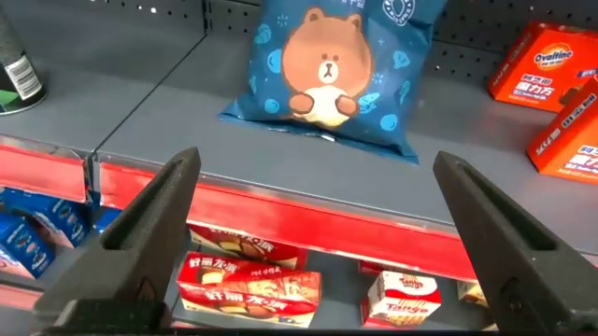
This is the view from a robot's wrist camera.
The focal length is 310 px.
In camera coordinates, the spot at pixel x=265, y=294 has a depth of 50.0 cm.
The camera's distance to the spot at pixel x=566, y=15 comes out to 43.1 cm.
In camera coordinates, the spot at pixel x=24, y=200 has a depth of 54.1 cm.
